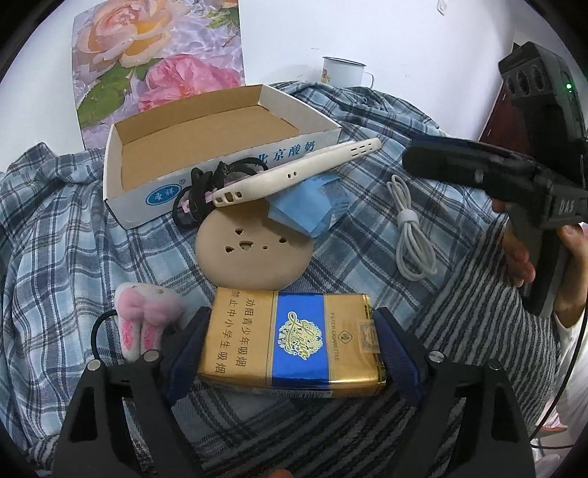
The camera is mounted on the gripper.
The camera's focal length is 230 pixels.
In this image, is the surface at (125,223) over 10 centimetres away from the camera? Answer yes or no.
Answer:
yes
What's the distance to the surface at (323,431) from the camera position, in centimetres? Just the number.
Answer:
8.8
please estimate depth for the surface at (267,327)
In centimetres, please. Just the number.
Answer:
10.3
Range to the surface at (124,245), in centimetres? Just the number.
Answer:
14.9
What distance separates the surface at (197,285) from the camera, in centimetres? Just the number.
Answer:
13.8
